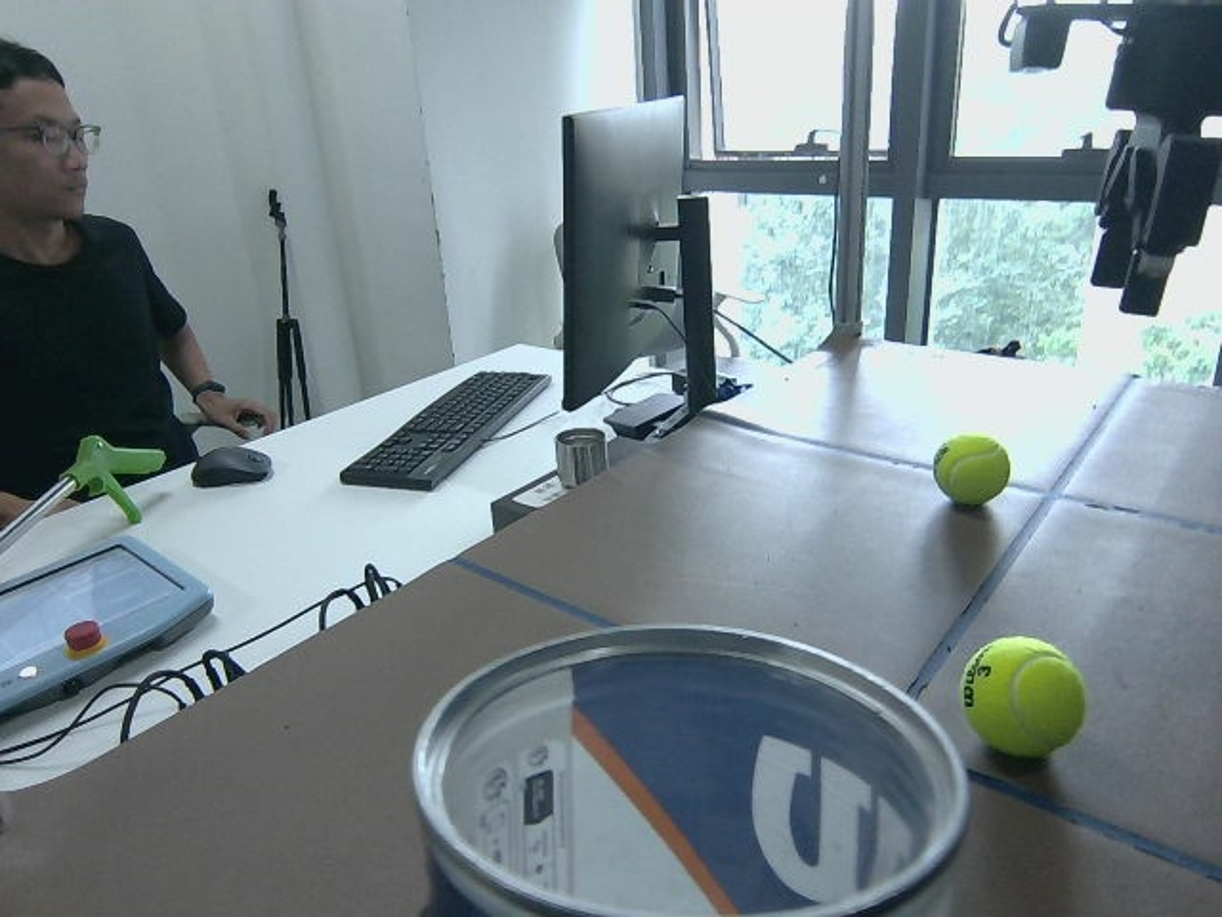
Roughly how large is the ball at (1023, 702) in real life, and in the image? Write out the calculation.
Actual size ≈ 6.7 cm
Edges: (1023, 637), (1023, 755)
Size in the image = 755 − 637 = 118 px
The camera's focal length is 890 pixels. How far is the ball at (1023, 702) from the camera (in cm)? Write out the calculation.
Depth = focal length × actual size ÷ size in the image = 890 × 6.7 ÷ 118 = 50.5 cm
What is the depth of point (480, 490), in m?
1.162
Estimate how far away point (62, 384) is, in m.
1.279
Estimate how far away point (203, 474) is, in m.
1.224
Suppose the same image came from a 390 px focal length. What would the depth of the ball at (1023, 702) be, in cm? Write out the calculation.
Depth = focal length × actual size ÷ size in the image = 390 × 6.7 ÷ 118 = 22.1 cm
